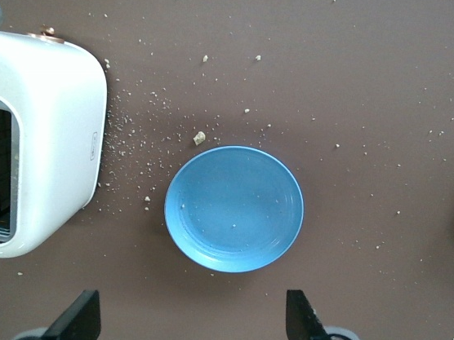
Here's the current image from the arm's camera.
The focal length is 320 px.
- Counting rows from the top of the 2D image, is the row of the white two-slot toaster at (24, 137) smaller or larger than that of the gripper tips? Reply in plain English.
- The row number is smaller for the white two-slot toaster at (24, 137).
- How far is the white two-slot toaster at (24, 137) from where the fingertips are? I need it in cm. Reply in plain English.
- Right now, the white two-slot toaster at (24, 137) is 21.9 cm from the gripper tips.
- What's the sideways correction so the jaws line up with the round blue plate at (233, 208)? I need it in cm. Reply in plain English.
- To line the gripper up with the round blue plate at (233, 208), it needs to move 3.9 cm to the right.
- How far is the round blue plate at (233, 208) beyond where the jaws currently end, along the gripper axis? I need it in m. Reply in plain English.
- The forward offset of the round blue plate at (233, 208) from the gripper's fingertips along the tool axis is 0.303 m.
